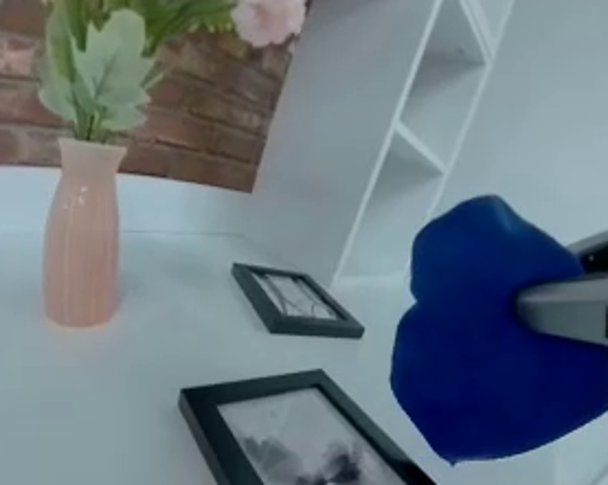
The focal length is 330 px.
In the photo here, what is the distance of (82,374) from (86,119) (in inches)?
6.26

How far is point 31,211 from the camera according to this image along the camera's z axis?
1.181 ft

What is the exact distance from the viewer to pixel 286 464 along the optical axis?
14.4 centimetres

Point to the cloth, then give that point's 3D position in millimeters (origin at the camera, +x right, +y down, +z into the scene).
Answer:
(492,358), at (116, 64, 176)

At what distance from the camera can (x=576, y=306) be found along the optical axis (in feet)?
0.46

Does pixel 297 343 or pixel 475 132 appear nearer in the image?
pixel 297 343

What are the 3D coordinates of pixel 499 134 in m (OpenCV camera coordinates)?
(0.559, -0.338, 0.923)

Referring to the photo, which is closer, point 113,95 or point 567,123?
point 113,95

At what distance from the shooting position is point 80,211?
7.93 inches

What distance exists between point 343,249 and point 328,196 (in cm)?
8.5

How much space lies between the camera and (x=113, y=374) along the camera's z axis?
18.1 centimetres

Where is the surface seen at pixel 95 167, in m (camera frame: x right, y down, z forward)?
(-0.133, -0.055, 0.201)

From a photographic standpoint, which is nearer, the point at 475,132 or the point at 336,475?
the point at 336,475

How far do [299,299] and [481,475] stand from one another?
263 mm

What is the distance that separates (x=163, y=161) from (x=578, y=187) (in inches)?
39.43

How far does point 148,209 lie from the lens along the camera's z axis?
0.49 metres

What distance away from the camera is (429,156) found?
0.59 m

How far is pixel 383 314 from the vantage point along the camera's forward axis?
0.46 metres
